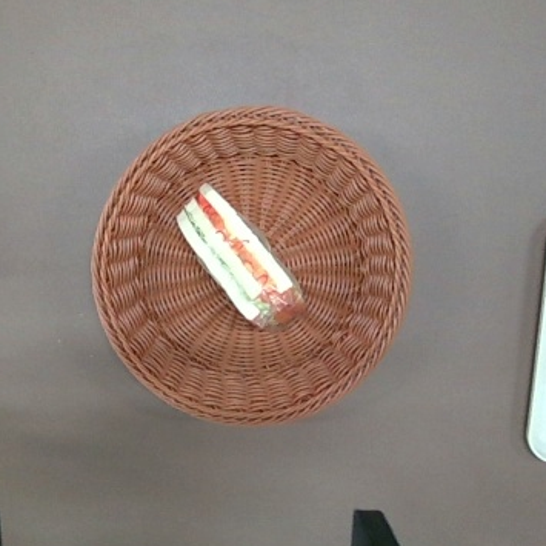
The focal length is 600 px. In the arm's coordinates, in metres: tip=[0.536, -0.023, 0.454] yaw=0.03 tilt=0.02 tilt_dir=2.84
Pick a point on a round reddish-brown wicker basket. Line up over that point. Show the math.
Round reddish-brown wicker basket: pixel (145, 336)
Spot straight below the gripper: (219, 310)
Gap right in the picture ~ -0.073 m
Gap up in the picture ~ -0.023 m
Picture right, in the arm's axes = (cos(yaw), sin(yaw)) = (cos(0.03), sin(0.03)) = (1.000, 0.030)
Picture up, in the arm's axes = (-sin(yaw), cos(yaw)) = (-0.030, 1.000)
Move = gap right * picture right + gap up * picture up = -0.073 * (1.000, 0.030) + (-0.023) * (-0.030, 1.000) = (-0.072, -0.025) m
Goal = tip + move = (0.536, -0.023) + (-0.072, -0.025) = (0.464, -0.048) m
Length of the move = sqrt((-0.072)**2 + (-0.025)**2) = 0.076 m
Lined up already (within 0.02 m)? 0.076 >= 0.02, so no
